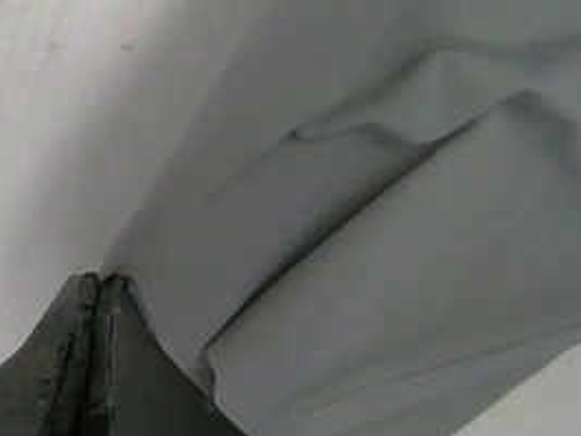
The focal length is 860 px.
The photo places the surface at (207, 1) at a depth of 20 centimetres.
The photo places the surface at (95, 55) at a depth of 20 centimetres.
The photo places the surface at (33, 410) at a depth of 9 centimetres.
